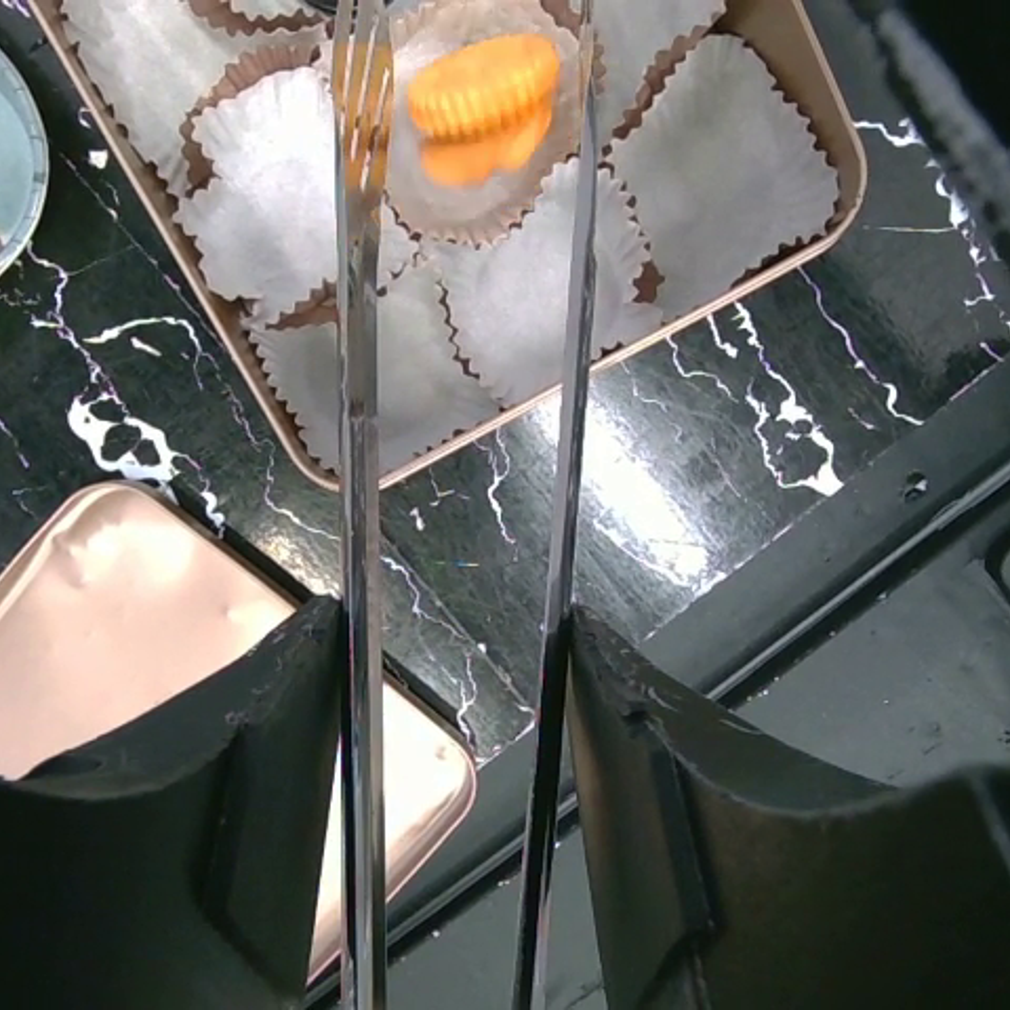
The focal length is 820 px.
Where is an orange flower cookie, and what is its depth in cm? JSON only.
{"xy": [478, 106], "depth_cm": 25.3}
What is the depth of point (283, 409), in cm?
26.4
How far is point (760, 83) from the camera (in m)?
0.25
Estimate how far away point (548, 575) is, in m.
0.30
